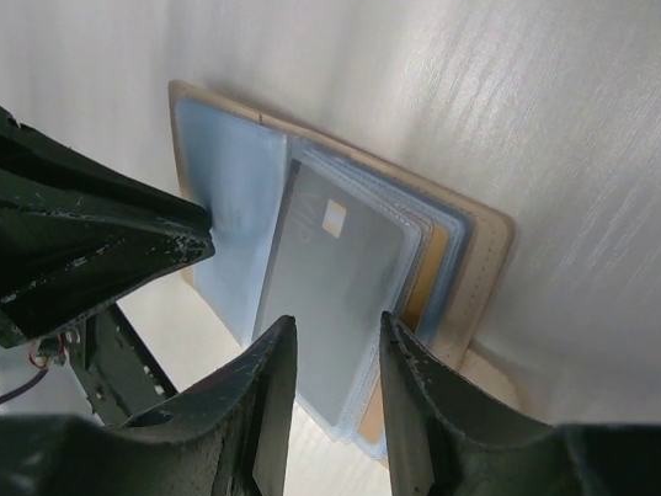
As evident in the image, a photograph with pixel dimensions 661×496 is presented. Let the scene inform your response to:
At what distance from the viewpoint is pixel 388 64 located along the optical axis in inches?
5.66

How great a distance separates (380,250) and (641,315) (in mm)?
72

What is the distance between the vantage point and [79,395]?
0.45 meters

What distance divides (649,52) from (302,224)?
0.11 m

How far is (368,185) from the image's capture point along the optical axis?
151mm

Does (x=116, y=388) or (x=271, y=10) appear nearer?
(x=271, y=10)

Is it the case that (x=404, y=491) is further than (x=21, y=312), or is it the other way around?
(x=21, y=312)

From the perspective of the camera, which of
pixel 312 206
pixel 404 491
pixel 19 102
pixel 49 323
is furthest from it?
pixel 19 102

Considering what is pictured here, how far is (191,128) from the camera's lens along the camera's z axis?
21.1 cm

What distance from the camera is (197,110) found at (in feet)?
0.67

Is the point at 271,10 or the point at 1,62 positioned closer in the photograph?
the point at 271,10

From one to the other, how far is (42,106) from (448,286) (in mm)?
375

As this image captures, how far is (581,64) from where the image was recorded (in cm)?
10.6

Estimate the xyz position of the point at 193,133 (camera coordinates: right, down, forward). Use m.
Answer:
(-0.059, -0.049, 0.211)

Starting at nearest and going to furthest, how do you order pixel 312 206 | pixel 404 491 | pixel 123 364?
pixel 404 491 → pixel 312 206 → pixel 123 364

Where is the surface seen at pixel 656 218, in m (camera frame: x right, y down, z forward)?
(0.070, -0.006, 0.100)

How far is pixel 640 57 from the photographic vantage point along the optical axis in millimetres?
98

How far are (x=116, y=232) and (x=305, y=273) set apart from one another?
7.5 centimetres

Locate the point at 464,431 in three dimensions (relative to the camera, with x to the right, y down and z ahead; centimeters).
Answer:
(1.9, 2.6, 6.6)

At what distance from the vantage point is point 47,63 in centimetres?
35.4

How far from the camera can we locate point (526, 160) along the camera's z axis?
0.12 metres

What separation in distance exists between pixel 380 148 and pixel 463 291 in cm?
5.1

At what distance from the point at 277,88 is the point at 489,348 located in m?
0.12
